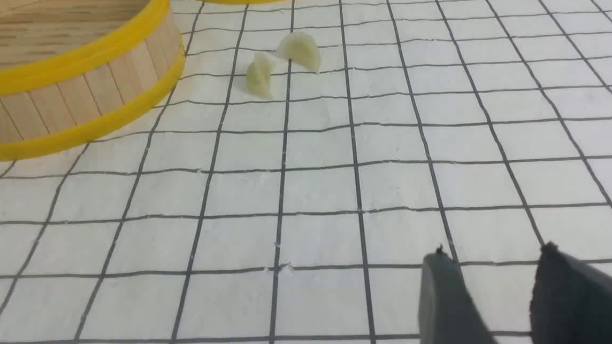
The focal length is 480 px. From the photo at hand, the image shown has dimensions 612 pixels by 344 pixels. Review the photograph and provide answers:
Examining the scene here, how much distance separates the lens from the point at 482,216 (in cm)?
28.8

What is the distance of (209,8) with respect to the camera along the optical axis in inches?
19.91

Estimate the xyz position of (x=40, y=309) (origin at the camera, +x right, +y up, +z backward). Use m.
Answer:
(-0.145, -0.075, -0.263)

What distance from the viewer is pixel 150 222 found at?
0.992ft

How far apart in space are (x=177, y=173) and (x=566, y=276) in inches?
10.52

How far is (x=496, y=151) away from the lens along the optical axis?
0.33 meters

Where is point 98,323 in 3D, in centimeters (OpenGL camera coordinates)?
(-10.9, -8.0, -25.4)

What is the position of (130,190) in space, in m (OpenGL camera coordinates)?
(-0.117, -0.013, -0.322)

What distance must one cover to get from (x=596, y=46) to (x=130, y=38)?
371 millimetres

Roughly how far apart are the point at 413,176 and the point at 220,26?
267 mm

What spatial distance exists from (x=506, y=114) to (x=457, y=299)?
0.937ft

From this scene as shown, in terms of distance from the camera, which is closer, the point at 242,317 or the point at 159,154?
the point at 242,317

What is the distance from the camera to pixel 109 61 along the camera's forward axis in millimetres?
341

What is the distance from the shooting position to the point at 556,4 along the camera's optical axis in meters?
0.46

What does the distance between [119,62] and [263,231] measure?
0.17 m

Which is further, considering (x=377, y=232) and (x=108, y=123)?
(x=108, y=123)

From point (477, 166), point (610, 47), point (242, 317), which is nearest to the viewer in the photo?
point (242, 317)

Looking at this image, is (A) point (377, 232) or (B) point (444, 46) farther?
(B) point (444, 46)

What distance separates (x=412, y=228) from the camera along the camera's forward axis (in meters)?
0.28

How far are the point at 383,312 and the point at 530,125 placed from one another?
0.18 m

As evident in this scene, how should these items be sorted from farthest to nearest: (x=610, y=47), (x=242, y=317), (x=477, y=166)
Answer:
1. (x=610, y=47)
2. (x=477, y=166)
3. (x=242, y=317)

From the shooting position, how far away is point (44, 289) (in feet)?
0.89

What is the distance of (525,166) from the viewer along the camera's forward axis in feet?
1.03
